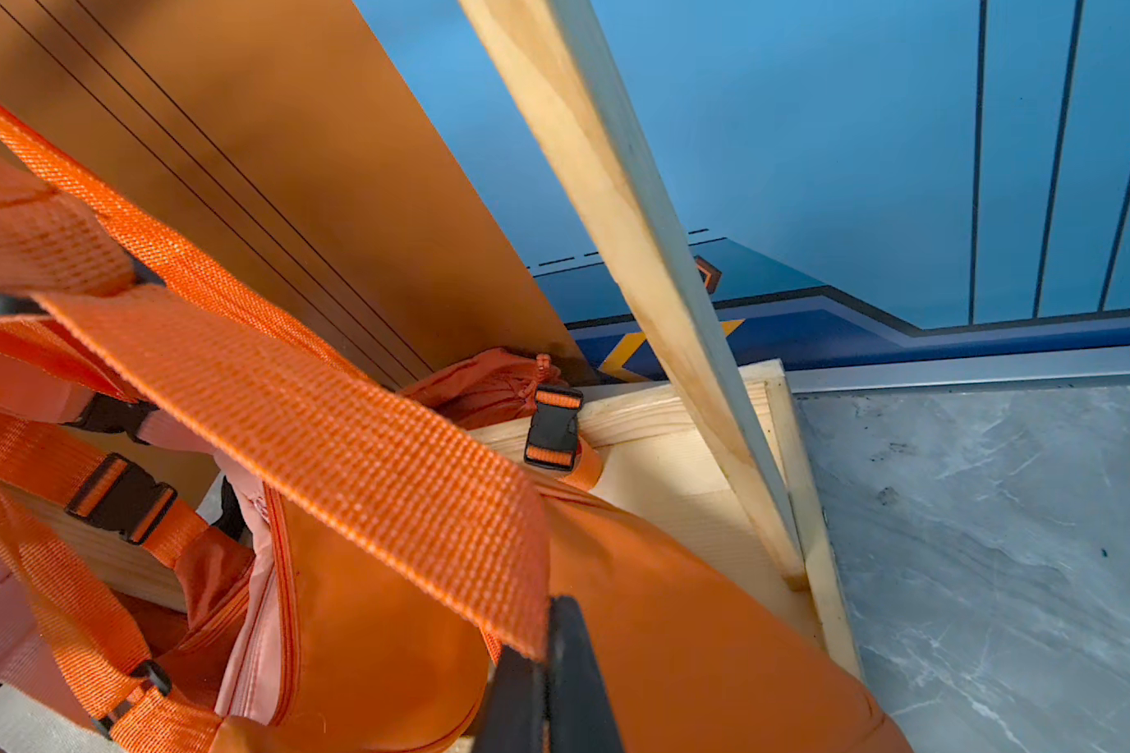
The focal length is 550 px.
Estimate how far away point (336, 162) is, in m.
0.450
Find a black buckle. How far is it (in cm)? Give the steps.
Position in the image: (123, 507)
Endpoints: (87, 478), (157, 525)
Size in the image = √((157 - 87)² + (525 - 478)²) = 84 px
Actual size ≈ 5.9 cm
Distance = focal length · actual size / size in the image = 550 · 5.9 / 84 = 38.6 cm
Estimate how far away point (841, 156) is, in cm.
34.8
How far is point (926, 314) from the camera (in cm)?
42.5
